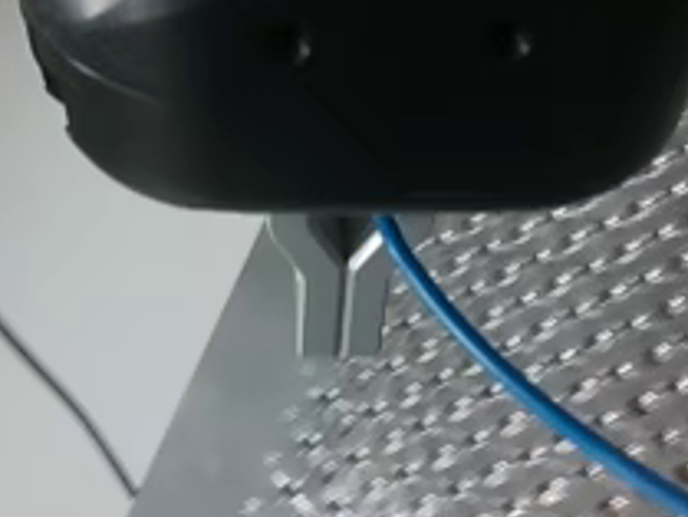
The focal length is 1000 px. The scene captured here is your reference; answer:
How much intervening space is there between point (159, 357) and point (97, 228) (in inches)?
9.21

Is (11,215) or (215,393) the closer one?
(215,393)

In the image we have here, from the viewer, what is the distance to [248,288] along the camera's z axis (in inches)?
16.87

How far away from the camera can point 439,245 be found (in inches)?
16.26

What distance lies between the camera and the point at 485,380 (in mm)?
378

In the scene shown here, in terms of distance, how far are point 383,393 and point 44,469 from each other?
0.876 m

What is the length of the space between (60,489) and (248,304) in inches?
31.81

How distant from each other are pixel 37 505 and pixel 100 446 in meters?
0.098

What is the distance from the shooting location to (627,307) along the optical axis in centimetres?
37.9

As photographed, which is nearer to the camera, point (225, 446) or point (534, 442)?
point (534, 442)

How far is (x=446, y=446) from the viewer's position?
0.368 m

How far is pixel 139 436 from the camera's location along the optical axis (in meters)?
1.145

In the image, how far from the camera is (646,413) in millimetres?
357

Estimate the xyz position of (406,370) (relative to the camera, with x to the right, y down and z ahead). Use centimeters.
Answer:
(2.4, 4.3, 38.8)

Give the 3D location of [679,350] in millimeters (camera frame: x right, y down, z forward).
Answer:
(118, 33, 365)

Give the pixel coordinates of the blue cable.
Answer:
[544, 406]

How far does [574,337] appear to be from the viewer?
0.378 meters
